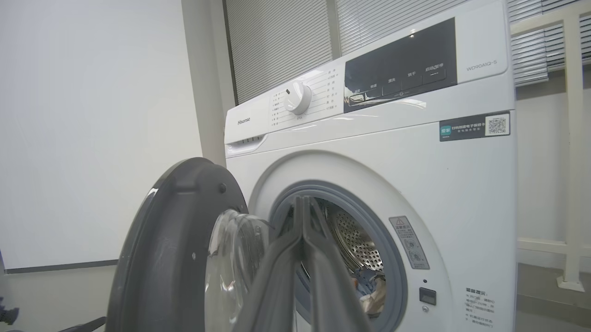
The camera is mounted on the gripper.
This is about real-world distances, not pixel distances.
pixel (483, 281) to pixel (195, 143) dist: 158.4 cm
lens-to-pixel (137, 94) distance: 140.4 cm
pixel (333, 82) distance from lens: 37.7 cm
range to pixel (452, 310): 27.3 cm
pixel (483, 281) depth: 24.2 cm
pixel (195, 143) depth: 153.4 cm
proximity winner pixel (390, 168) vs pixel (147, 127): Pixel (390, 168)
